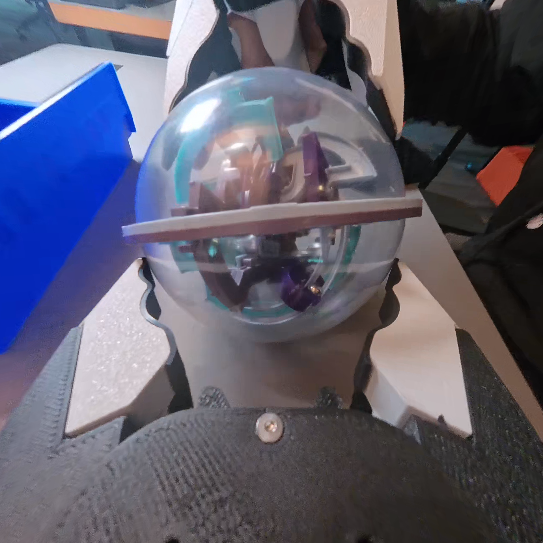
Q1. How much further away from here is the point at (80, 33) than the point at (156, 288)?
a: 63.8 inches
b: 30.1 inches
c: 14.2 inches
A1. c

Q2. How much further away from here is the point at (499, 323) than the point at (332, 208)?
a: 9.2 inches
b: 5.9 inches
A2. b

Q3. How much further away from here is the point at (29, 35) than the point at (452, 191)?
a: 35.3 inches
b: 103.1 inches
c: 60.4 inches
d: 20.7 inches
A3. a

